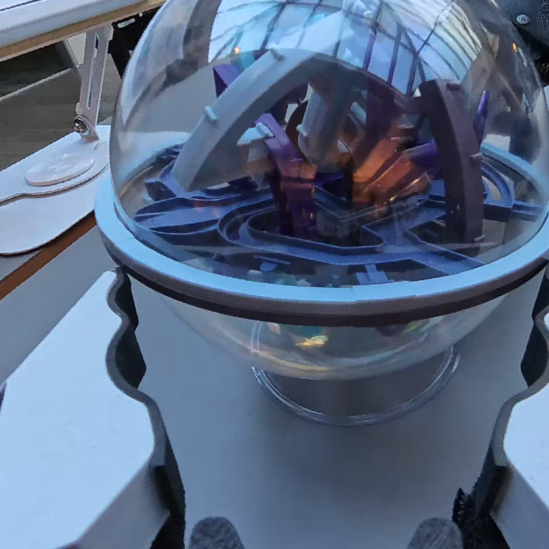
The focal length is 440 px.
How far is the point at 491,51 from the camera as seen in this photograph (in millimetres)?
116

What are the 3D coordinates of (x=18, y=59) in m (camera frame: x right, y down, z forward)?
(-2.493, -2.151, 4.965)

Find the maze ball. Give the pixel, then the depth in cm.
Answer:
(332, 132), 11.0 cm

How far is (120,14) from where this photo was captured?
394 mm

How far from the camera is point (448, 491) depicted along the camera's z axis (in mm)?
157

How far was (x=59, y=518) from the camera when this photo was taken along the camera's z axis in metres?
0.066

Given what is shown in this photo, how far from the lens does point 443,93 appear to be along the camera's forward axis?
0.358 feet

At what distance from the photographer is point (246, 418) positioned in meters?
0.205

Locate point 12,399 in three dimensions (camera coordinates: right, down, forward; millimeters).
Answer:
(-47, 24, 88)

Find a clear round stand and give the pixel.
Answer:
(354, 397)

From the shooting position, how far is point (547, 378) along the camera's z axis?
76 mm

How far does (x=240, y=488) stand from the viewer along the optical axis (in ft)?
0.590
